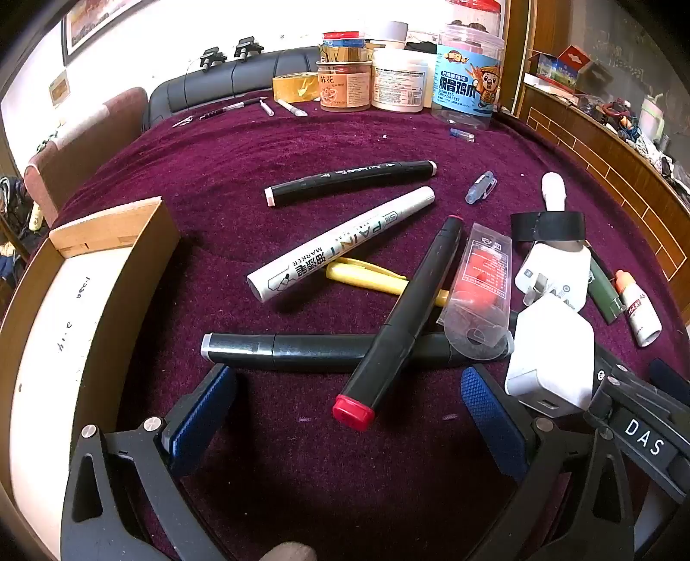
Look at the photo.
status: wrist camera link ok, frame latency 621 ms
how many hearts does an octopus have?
An octopus has three hearts.
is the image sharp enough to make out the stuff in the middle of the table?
Yes, the items in the middle look clear and well lit.
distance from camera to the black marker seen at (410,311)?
4.0 inches
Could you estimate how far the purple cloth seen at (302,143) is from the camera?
9.8 inches
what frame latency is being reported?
The reported frame latency is 621 ms.
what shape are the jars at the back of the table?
Roughly cylindrical
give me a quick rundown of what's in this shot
A gripper is open over a table covered in dark purple cloth, with markers, small bottles and other odds and ends on it, plus jars at the back and a cardboard box on the left.
